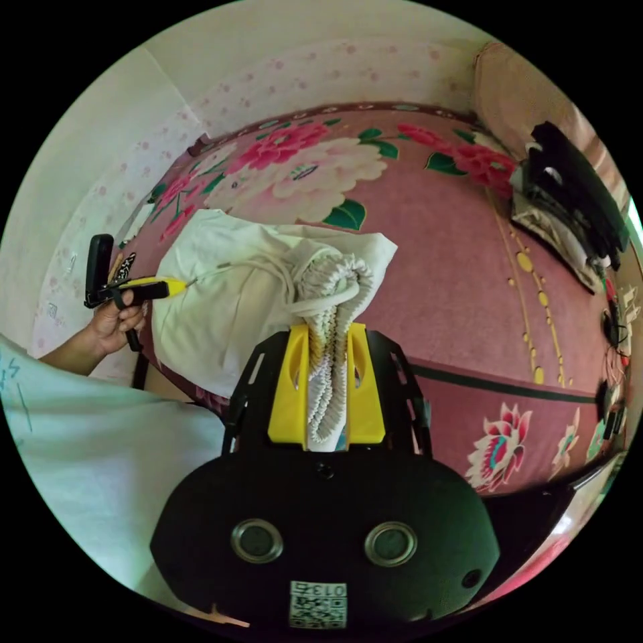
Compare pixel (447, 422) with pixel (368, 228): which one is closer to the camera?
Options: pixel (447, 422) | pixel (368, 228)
pixel (447, 422)
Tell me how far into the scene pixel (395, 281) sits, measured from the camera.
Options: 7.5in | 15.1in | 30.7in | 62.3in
15.1in
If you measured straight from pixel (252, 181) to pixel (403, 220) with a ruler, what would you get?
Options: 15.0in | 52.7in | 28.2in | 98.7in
28.2in
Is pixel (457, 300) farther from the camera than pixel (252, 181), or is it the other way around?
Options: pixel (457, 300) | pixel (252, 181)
pixel (252, 181)
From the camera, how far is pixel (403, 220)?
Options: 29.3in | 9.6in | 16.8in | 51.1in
16.8in
